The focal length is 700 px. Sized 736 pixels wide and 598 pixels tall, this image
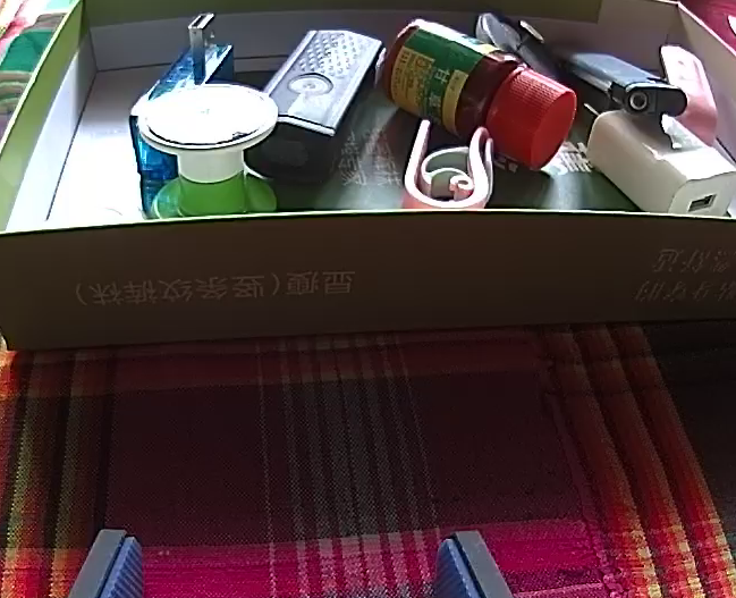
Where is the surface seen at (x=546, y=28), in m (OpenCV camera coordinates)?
(0.073, -0.109, 0.262)

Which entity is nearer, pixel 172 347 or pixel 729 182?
pixel 172 347

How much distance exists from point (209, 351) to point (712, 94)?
21.7 cm

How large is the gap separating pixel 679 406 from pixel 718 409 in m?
0.01

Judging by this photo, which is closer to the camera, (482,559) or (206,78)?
(482,559)

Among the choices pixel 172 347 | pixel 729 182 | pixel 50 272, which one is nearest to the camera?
pixel 50 272

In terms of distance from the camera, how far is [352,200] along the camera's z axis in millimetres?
196

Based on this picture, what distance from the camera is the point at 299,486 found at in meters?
0.13

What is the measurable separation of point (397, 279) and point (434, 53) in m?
0.09

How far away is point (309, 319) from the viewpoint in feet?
0.51

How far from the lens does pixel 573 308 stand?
16.4 cm

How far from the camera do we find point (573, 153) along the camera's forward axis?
0.23 metres

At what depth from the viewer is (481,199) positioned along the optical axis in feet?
0.56

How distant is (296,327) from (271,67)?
13.5 centimetres

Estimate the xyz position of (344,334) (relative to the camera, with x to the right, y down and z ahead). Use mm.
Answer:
(-5, 8, 159)

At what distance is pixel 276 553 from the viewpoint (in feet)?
0.41

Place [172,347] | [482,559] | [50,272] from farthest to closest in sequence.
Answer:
1. [172,347]
2. [50,272]
3. [482,559]

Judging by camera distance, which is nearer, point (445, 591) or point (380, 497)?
point (445, 591)

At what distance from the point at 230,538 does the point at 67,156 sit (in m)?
0.14

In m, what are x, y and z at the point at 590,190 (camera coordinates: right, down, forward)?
(0.070, -0.035, 0.211)

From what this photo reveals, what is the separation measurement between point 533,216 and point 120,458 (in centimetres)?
9.9

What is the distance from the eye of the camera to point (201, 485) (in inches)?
5.19

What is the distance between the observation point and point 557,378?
0.520 ft
